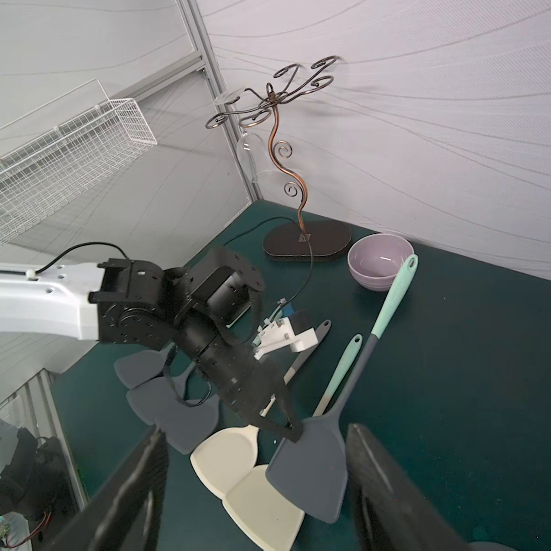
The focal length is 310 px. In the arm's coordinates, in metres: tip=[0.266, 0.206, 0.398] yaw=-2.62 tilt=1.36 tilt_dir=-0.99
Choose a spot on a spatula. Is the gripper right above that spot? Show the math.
Spatula: at (307, 473)
Going straight down, the gripper lands: below the image
Gap right in the image ≈ -0.026 m
Gap up in the image ≈ 0.101 m
Image right, in the arm's axes = (cos(yaw), sin(yaw)) = (cos(-2.62), sin(-2.62)) = (-0.867, -0.498)
Image up, in the arm's axes = (-sin(yaw), cos(yaw)) = (0.498, -0.867)
Move = gap right · image right + gap up · image up = -0.026 · (-0.867, -0.498) + 0.101 · (0.498, -0.867) = (0.073, -0.075) m
Target = tip + move = (0.266, 0.206) + (0.073, -0.075) = (0.339, 0.131) m
Length of the move = √(0.073² + (-0.075)²) = 0.105 m
Lined up (within 0.02 m)? 0.105 ≥ 0.02, so no
